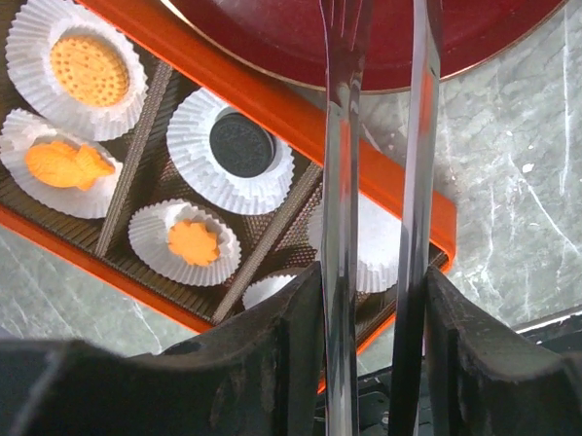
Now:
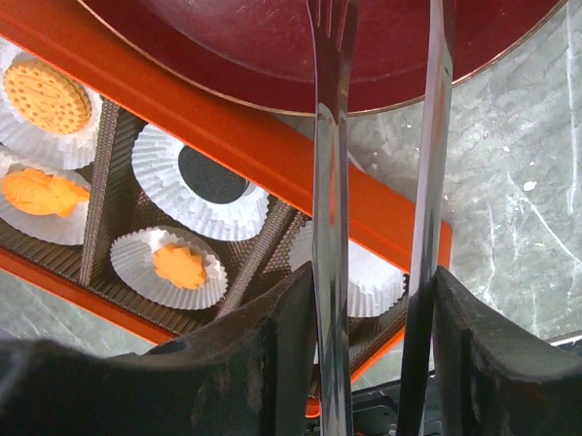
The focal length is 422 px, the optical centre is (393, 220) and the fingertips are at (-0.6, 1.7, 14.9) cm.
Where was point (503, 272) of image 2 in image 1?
[500, 251]
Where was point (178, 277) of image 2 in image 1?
[191, 254]
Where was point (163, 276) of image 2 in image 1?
[176, 252]
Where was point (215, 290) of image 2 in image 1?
[226, 268]
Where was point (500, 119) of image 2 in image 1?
[505, 105]
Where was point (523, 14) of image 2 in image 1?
[529, 14]
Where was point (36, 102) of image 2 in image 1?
[79, 74]
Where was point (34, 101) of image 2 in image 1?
[77, 73]
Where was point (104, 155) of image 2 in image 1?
[146, 124]
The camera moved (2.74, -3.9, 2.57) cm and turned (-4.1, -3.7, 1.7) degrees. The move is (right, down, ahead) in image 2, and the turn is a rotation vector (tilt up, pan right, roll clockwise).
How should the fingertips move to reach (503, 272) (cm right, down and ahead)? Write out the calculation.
In image 1: (500, 251)
Lens distortion: small
With the camera's turn undone = (500, 251) rotated by (4.1, 3.7, -1.7) degrees = (530, 217)
Parallax in y = 217 - 272 = -55 px
Pixels from centre = 217 - 220 = -3 px
Depth = (focal length × move down - pixels from centre × move ahead) / parallax = (422 × (-3.9) - (-3) × 2.57) / (-55) = (-1645.8 - (-7.71)) / (-55) = -1638.09 / (-55) = 29.8 cm
Right of the camera = (x - centre x) × depth / focal length = (503 - 393) × 29.8 / 422 = 7.8 cm
Down from the camera = (y - centre y) × depth / focal length = (272 - 220) × 29.8 / 422 = 3.7 cm
From the fingertips = (right, down, depth) - fingertips = (7.8, 3.7, 29.8) - (-0.6, 1.7, 14.9) = (8.4, 2.0, 14.9) cm
Between the fingers? no
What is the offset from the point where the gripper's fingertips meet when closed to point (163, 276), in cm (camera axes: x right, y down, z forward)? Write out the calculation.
In image 1: (176, 252)
Lens distortion: small
With the camera's turn undone = (176, 252) rotated by (4.1, 3.7, -1.7) degrees = (211, 227)
Parallax in y = 227 - 276 = -49 px
Pixels from centre = 227 - 220 = 7 px
Depth = (focal length × move down - pixels from centre × move ahead) / parallax = (422 × (-3.9) - 7 × 2.57) / (-49) = (-1645.8 - 17.99) / (-49) = -1663.79 / (-49) = 34.0 cm
Right of the camera ≈ -18.7 cm
Down from the camera ≈ 4.6 cm
From the fingertips = (right, down, depth) - fingertips = (-18.7, 4.6, 34.0) - (-0.6, 1.7, 14.9) = (-18.1, 2.9, 19.1) cm
Between the fingers? no
